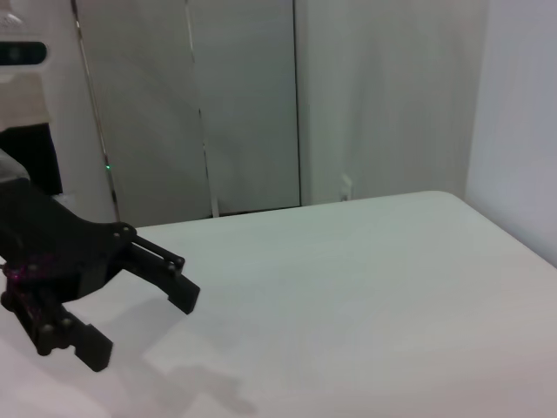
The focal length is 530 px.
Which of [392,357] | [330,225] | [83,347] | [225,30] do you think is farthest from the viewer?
[225,30]

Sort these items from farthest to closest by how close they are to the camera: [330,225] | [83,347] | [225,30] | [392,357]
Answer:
[225,30], [330,225], [392,357], [83,347]

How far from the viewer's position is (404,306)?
532 millimetres

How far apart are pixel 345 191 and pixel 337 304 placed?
958 mm

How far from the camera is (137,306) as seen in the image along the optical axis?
53.7 centimetres

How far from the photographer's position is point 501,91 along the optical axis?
2.141 ft

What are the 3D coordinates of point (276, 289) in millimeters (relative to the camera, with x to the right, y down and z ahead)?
(-9, 84, 562)

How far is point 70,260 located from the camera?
0.321m

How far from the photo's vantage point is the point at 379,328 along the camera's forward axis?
1.639 feet

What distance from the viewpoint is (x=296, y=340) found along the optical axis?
486 millimetres

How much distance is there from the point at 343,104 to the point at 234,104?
1.949 feet

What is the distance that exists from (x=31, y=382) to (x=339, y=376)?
0.257m

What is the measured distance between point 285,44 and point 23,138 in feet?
3.111

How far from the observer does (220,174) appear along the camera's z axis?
1985 mm

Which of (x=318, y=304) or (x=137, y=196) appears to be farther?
(x=137, y=196)

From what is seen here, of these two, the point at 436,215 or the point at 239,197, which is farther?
the point at 239,197

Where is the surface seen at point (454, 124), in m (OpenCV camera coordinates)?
(0.275, -0.140, 0.855)

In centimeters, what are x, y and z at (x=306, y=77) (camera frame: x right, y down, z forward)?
(7.2, -42.8, 170.1)

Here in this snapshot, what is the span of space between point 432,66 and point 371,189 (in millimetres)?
406

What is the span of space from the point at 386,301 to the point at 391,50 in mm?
681

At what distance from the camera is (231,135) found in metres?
1.922

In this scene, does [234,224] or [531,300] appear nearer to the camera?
[531,300]

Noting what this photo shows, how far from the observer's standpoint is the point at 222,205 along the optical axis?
204.3 cm
